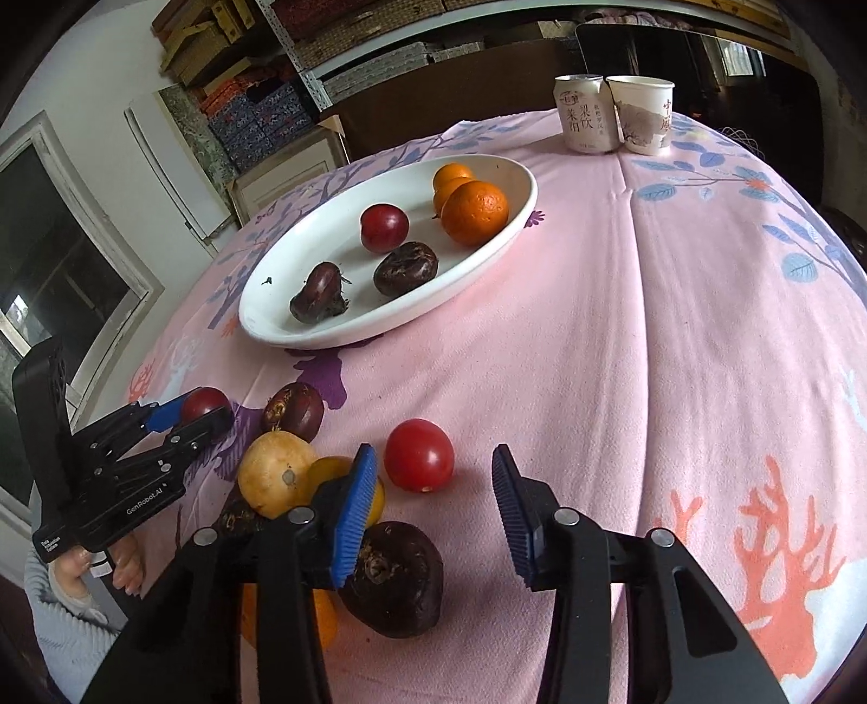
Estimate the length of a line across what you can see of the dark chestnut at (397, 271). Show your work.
Real size ≈ 4.1 cm
Opposite edges: (374, 284), (434, 252)
Size in pixels = √((434 − 374)² + (284 − 252)²) = 68 px
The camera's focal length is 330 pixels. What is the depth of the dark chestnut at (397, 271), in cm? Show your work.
Distance from the camera = focal length × real size ÷ size in pixels = 330 × 4.1 ÷ 68 = 19.9 cm
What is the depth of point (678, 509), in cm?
9.0
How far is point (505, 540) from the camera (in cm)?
11.2
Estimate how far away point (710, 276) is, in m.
0.14
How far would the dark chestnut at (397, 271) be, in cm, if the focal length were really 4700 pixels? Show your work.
Distance from the camera = focal length × real size ÷ size in pixels = 4700 × 4.1 ÷ 68 = 283.4 cm
